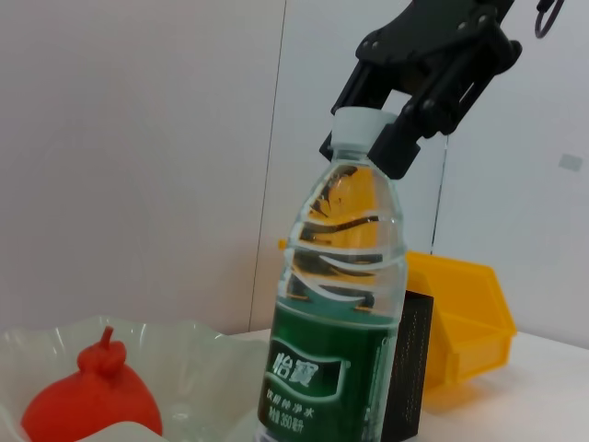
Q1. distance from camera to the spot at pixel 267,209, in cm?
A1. It's roughly 68.2 centimetres from the lens.

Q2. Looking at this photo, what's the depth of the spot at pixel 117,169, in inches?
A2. Its depth is about 21.0 inches.

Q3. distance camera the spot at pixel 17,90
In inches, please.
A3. 18.2 inches, roughly.

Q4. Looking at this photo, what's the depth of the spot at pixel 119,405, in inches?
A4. About 12.7 inches.

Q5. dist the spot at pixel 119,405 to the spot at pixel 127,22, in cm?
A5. I get 35.4 centimetres.

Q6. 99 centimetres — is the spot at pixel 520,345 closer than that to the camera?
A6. Yes.

